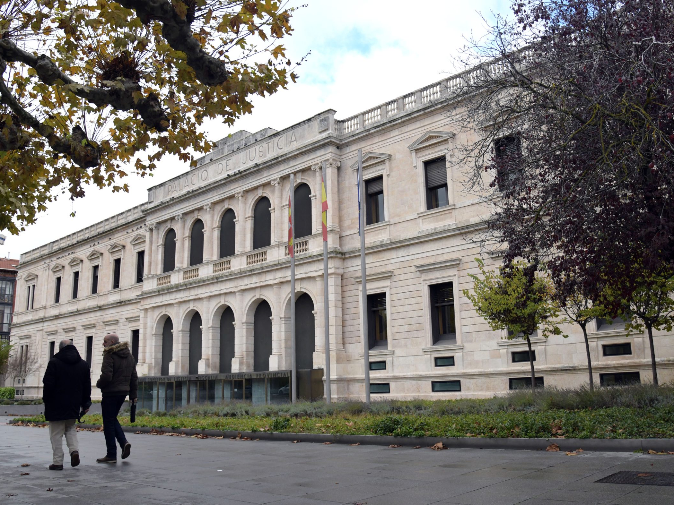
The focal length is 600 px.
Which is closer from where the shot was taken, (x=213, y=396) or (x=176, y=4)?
(x=176, y=4)

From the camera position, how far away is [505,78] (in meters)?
11.9

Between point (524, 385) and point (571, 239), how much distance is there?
35.9ft

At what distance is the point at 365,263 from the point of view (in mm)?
24515

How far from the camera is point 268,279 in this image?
2855 cm

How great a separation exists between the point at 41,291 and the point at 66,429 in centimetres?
4591

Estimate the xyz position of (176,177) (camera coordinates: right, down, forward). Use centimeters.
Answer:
(-963, -449, 3606)

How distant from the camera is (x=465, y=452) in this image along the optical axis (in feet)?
32.3

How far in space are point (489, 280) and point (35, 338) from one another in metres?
42.8

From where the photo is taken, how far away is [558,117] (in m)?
11.5

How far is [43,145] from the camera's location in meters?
9.16

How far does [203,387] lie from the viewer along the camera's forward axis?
1054 inches

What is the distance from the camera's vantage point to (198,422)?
1653cm

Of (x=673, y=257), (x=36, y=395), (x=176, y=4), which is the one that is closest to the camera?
(x=176, y=4)

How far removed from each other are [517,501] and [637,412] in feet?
21.0

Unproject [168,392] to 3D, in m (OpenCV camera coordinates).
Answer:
(-7.78, 6.49, 27.85)

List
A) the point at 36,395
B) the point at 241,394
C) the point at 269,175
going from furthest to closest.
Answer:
1. the point at 36,395
2. the point at 269,175
3. the point at 241,394

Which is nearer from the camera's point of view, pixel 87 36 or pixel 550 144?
pixel 87 36

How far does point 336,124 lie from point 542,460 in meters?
21.6

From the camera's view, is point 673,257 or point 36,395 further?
point 36,395

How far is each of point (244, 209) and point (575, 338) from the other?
17452mm

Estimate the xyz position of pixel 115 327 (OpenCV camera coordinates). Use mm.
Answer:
(-14964, 5048, 40753)

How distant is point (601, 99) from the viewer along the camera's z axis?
10124 mm
